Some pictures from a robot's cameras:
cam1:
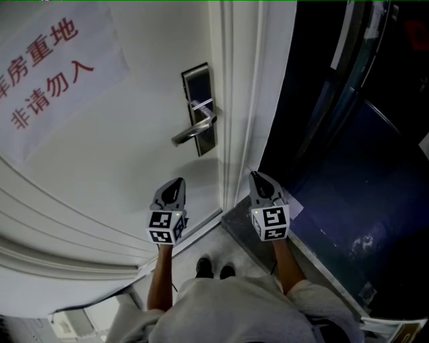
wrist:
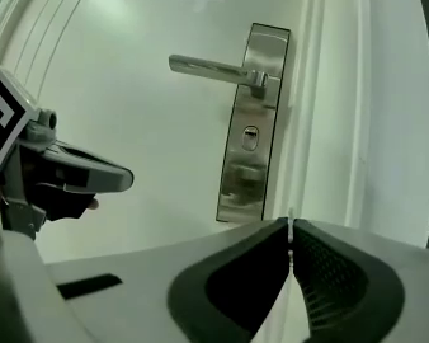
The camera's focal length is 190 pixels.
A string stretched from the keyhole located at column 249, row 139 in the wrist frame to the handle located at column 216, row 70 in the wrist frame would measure 10.9 cm.
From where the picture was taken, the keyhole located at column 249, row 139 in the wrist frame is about 28.0 cm away.
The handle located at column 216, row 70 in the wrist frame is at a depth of 22.4 cm.
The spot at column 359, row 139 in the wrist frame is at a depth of 20.7 cm.
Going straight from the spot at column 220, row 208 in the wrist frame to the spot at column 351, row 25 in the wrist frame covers 36.4 cm.
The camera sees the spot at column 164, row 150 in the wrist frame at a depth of 31.9 cm.
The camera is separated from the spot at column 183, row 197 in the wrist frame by 31.8 cm.
